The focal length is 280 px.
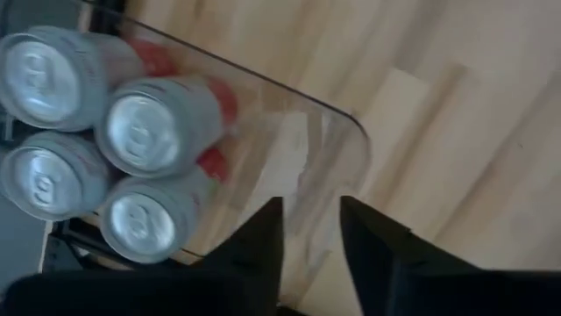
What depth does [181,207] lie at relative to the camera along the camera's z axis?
7.65 inches

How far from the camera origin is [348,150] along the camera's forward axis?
0.950ft

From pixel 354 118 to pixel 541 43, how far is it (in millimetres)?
169

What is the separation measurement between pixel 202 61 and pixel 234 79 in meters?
0.036

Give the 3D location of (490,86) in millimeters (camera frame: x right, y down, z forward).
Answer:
(191, -69, 258)

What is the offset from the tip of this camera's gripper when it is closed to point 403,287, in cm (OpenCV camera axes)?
(1.5, 0.7, -5.1)

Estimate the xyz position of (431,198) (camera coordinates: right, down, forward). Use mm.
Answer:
(157, 39, 296)

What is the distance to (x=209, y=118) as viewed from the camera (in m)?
0.195

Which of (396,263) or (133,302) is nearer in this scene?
(133,302)

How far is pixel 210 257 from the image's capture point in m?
0.063

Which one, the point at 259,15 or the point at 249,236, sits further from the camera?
the point at 259,15

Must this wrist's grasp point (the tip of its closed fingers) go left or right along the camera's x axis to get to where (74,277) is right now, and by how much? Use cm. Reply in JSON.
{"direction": "left", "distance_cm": 3.6}

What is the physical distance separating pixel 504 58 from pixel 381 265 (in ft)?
0.908

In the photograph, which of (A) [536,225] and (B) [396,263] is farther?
(A) [536,225]

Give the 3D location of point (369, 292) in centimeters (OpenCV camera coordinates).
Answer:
(2.4, 3.6, 7.8)

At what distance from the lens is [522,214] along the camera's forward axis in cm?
29.2

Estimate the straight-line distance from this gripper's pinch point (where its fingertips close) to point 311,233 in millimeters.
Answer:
223

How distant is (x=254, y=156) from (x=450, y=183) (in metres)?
0.204

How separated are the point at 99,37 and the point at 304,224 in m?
0.251

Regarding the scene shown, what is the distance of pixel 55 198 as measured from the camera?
19.0 cm

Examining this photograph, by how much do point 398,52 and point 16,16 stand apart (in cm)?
37.0

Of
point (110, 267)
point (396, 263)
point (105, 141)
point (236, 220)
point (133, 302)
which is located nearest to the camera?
point (133, 302)

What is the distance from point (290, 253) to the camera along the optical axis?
33.3cm

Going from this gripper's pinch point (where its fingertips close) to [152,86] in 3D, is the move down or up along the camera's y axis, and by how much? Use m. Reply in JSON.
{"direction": "up", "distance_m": 0.064}

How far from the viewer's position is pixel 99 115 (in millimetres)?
173

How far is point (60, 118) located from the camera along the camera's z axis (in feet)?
0.569

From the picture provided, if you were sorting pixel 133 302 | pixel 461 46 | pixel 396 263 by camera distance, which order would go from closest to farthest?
pixel 133 302 < pixel 396 263 < pixel 461 46
